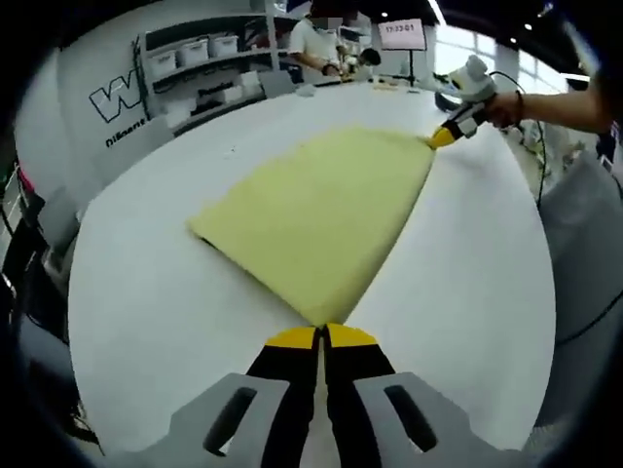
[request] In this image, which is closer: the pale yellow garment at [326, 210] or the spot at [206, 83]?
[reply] That would be the pale yellow garment at [326, 210].
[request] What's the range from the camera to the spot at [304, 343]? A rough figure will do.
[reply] About 88 mm.
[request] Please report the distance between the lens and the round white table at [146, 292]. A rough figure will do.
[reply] I'd estimate 163 mm.
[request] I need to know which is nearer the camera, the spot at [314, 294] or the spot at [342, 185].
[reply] Should be the spot at [314, 294].
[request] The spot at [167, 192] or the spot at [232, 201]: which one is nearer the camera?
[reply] Pretty sure it's the spot at [232, 201].
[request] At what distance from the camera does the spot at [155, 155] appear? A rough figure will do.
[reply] Estimated at 575 mm.
